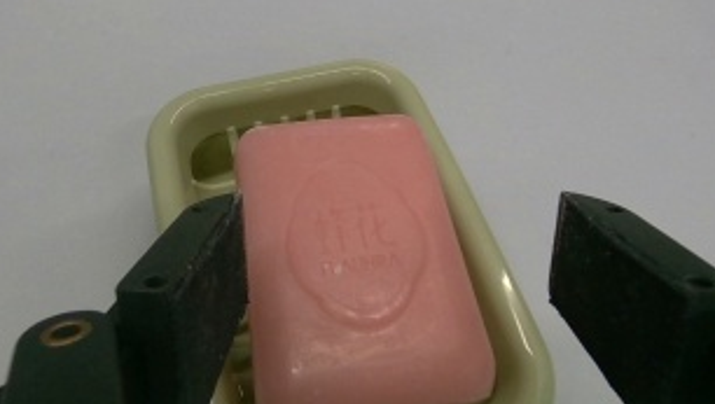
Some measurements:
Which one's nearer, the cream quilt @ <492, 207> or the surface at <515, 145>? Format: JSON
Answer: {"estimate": null}
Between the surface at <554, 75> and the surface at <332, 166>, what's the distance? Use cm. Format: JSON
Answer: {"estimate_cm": 13.1}
